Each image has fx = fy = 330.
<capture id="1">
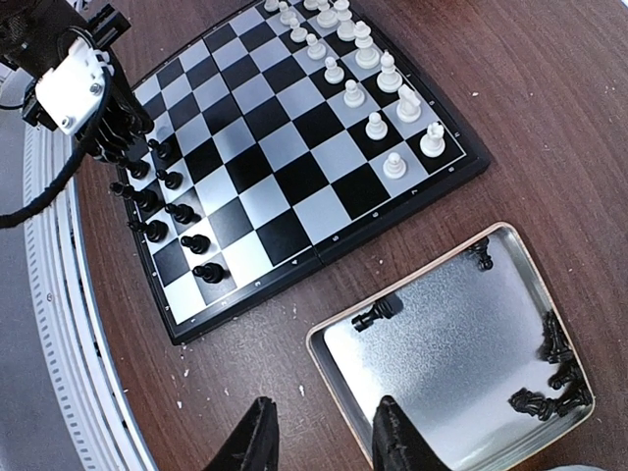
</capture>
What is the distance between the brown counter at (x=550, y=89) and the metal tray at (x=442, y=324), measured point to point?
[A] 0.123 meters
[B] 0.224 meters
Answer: [B] 0.224 meters
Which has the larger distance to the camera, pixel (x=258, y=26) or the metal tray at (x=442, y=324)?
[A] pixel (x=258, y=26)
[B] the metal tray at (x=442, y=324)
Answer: [A] pixel (x=258, y=26)
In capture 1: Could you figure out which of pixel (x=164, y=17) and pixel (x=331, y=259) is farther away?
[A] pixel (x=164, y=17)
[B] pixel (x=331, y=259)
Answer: [A] pixel (x=164, y=17)
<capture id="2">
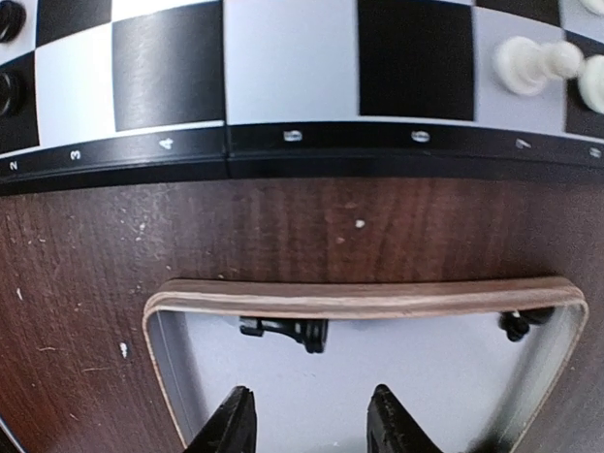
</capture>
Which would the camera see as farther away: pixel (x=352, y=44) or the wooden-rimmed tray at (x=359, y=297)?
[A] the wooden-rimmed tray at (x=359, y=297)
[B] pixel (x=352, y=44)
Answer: [A] the wooden-rimmed tray at (x=359, y=297)
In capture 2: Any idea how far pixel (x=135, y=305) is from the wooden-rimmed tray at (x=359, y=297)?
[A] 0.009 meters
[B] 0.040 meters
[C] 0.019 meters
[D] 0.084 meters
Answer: [D] 0.084 meters
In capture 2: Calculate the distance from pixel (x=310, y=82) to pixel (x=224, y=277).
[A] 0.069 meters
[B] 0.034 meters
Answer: [A] 0.069 meters
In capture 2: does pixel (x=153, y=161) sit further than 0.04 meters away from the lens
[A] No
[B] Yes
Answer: [B] Yes
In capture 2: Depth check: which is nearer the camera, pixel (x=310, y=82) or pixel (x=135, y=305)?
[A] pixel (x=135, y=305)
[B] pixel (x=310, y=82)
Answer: [B] pixel (x=310, y=82)
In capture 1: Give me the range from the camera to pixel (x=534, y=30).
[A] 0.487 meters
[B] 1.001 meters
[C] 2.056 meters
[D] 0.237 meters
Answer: [D] 0.237 meters
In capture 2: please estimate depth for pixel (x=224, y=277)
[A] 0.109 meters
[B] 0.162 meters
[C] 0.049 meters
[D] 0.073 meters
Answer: [A] 0.109 meters
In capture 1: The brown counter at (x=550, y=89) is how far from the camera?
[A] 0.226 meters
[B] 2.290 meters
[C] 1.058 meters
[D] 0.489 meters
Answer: [A] 0.226 meters
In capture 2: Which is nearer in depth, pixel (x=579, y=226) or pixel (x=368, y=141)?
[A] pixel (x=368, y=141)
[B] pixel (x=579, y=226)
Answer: [A] pixel (x=368, y=141)
